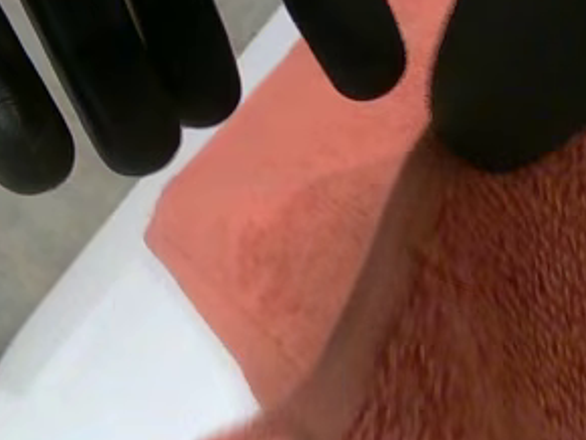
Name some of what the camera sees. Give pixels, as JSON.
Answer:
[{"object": "towel", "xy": [568, 366]}]

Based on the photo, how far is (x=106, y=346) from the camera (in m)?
0.388

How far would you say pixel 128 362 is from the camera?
0.344 m

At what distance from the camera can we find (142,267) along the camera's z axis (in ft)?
1.405

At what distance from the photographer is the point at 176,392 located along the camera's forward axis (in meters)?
0.280

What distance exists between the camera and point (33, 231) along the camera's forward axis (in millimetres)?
595

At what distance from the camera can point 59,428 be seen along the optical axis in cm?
36.1

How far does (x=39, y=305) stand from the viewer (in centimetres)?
60.4
